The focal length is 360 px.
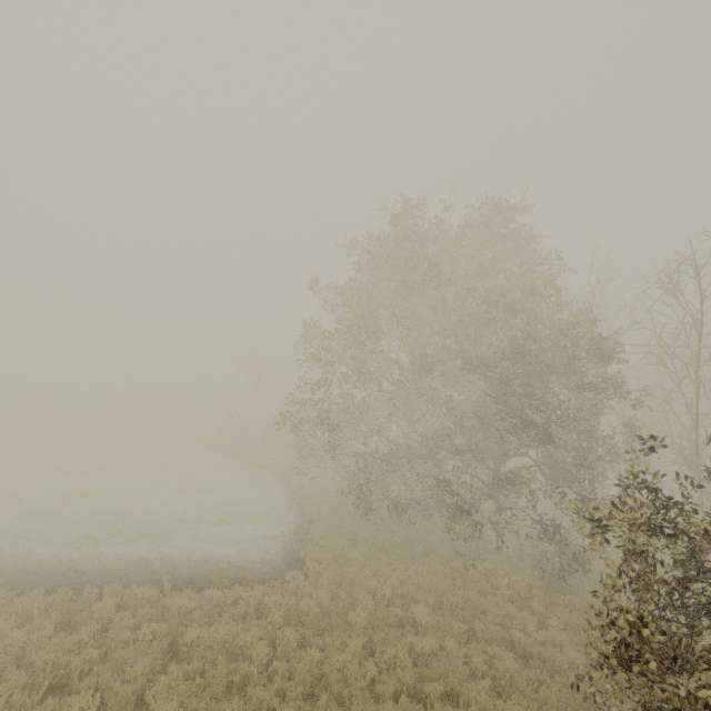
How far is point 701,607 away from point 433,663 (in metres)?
5.11

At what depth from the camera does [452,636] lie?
912cm

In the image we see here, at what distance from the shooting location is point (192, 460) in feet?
96.6

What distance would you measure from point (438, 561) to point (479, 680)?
6.20 metres

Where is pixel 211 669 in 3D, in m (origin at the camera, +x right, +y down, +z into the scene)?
(-2.74, 5.97, 6.76)

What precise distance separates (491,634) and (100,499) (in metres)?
18.0

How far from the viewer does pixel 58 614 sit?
787 centimetres

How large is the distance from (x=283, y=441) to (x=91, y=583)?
87.1ft

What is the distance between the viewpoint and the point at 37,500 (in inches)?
635

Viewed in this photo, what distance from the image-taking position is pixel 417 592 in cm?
1148

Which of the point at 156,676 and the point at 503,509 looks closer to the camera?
the point at 156,676

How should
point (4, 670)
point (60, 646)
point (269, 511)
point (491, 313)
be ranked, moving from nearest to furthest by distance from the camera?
point (4, 670), point (60, 646), point (491, 313), point (269, 511)

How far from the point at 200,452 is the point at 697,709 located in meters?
33.9

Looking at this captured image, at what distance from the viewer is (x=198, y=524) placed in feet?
51.2

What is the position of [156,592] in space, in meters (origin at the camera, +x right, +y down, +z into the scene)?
(-5.16, 6.14, 9.20)

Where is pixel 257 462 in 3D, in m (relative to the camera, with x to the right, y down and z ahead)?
(-8.24, 8.99, 29.80)

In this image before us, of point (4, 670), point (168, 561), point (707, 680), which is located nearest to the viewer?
point (707, 680)

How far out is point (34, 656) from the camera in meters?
6.39

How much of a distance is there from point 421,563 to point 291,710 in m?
8.66

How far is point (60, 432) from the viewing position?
1334 inches

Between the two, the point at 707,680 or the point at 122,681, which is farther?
the point at 122,681

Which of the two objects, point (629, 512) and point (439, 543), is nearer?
point (629, 512)

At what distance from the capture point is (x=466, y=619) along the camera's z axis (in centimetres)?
990
